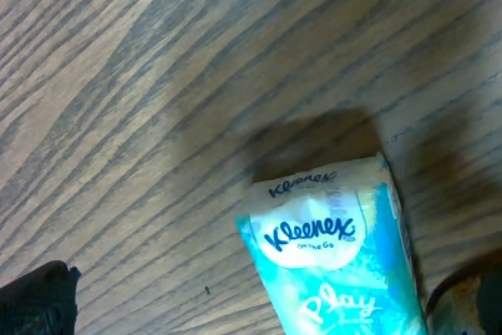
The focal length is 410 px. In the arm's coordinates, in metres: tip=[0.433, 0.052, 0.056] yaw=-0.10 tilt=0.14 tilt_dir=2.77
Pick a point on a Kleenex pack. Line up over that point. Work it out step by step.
Kleenex pack: at (319, 223)
Going straight down, the gripper lands at: (302, 201)
Error right in the image ~ 0.006 m
Error up in the image ~ -0.006 m
Image right, in the arm's axes = (cos(yaw), sin(yaw)) = (cos(-0.10), sin(-0.10)) = (0.995, -0.100)
Image up, in the arm's axes = (-sin(yaw), cos(yaw)) = (0.100, 0.995)
Move = error right * image right + error up * image up = 0.006 * (0.995, -0.100) + (-0.006) * (0.100, 0.995) = (0.005, -0.007) m
Target = tip + move = (0.433, 0.052) + (0.005, -0.007) = (0.438, 0.045) m
Length of the move = sqrt(0.005**2 + (-0.007)**2) = 0.009 m
Lined up before the move (within 0.02 m)? 0.009 < 0.02, so yes
